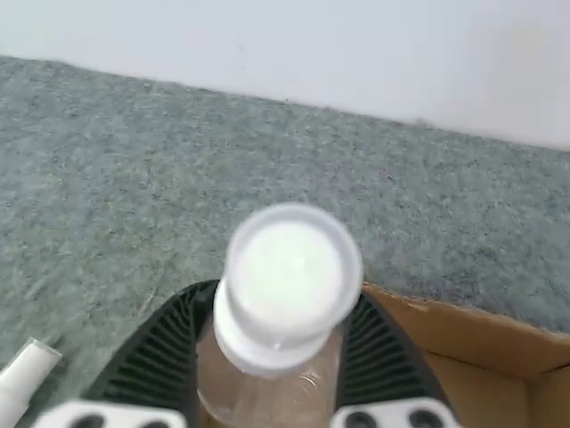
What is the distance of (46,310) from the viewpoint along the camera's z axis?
0.31 metres

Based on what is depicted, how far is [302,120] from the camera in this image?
435mm

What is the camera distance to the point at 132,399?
80mm

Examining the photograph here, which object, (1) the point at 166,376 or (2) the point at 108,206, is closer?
(1) the point at 166,376

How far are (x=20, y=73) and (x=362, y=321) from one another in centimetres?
53.6

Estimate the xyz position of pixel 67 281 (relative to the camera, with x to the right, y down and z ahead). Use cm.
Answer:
(-18.3, 5.4, 32.6)

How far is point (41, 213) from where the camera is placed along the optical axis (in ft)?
1.19

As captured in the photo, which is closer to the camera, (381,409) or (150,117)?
(381,409)

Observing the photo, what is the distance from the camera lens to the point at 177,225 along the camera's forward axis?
0.36 meters

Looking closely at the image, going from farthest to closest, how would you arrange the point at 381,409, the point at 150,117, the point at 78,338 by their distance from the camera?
the point at 150,117, the point at 78,338, the point at 381,409

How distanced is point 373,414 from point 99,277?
0.30 metres

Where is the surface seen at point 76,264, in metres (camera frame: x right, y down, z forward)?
(-0.180, 0.041, 0.334)

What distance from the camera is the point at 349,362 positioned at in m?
0.10

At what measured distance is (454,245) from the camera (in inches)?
14.22

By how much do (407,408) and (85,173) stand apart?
1.292 feet

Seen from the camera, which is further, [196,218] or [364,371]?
[196,218]

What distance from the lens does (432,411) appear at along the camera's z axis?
79 millimetres

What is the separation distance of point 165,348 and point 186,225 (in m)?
0.27

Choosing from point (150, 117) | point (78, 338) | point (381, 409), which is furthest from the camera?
point (150, 117)

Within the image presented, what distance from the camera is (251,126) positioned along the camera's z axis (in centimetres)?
43.1

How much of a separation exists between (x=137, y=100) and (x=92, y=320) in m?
0.25

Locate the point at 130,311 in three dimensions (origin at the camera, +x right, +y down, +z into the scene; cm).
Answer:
(-12.6, 7.5, 31.3)
